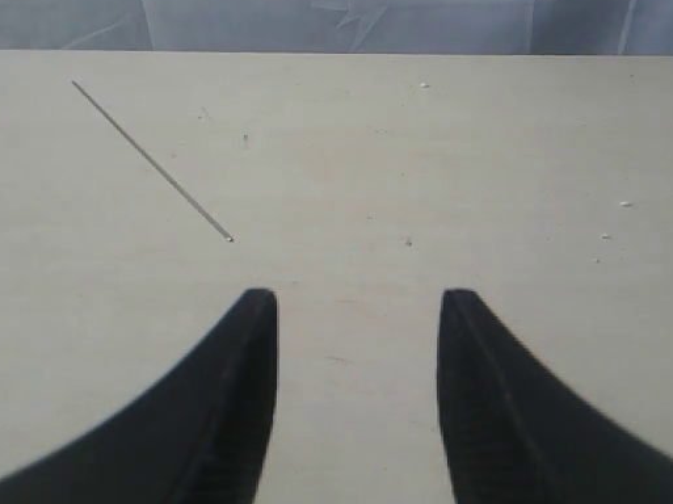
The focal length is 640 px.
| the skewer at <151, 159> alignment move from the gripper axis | Left: 0.16 m, then down: 0.10 m |
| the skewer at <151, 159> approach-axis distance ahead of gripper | 0.37 m |
